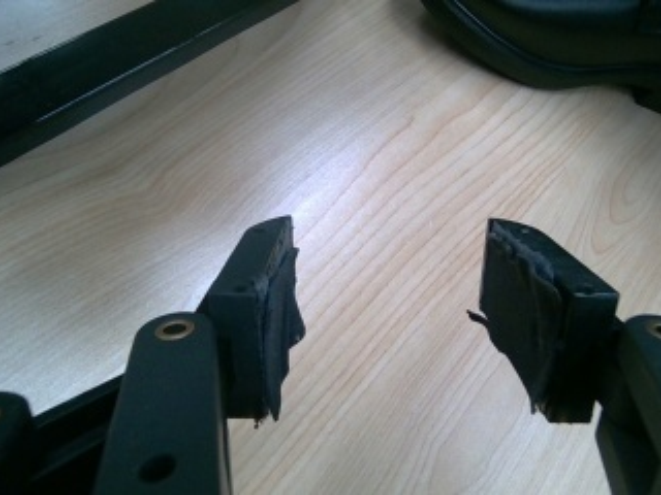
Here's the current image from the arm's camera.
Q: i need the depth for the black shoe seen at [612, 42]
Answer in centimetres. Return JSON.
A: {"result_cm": 26.6}
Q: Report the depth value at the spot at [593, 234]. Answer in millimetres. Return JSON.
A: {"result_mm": 262}
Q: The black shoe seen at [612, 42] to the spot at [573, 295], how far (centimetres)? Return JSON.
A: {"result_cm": 27.2}
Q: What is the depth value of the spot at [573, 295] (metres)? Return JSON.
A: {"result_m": 0.071}
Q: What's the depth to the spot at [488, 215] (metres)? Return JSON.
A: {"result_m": 0.244}
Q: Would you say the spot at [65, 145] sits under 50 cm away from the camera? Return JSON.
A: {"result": true}
